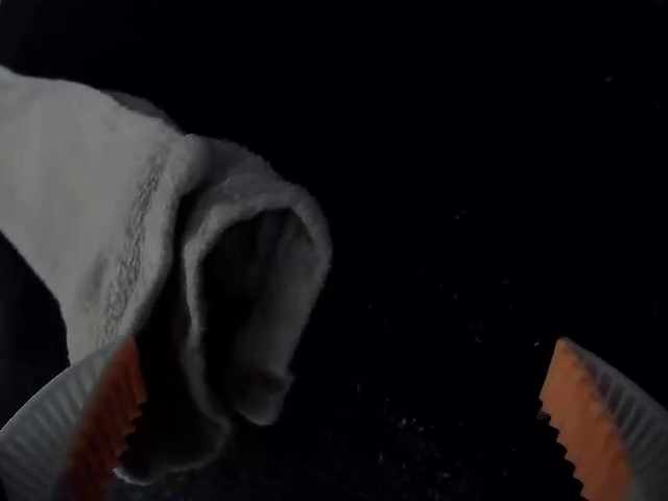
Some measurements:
Q: Say the depth of point (208, 440). In cm, please. Just the number.
A: 14.8
Q: How far do you reckon point (316, 280) is from point (190, 304) (cm)? Just the number.
A: 3.2
Q: Which lies at the greater depth: point (241, 380) or point (190, 304)?
A: point (241, 380)
Q: How far is point (197, 332) from where the picture was taken (cm)? Just the number.
A: 12.9
Q: Give me the depth of point (316, 280). In cm, please. Just the number.
A: 14.0
Q: how far away is point (208, 440) from point (255, 280)
In cm, please. Just the number.
A: 4.7
Q: Please estimate how far point (168, 209) lies from point (241, 380). In cm, please. Just the number.
A: 5.2
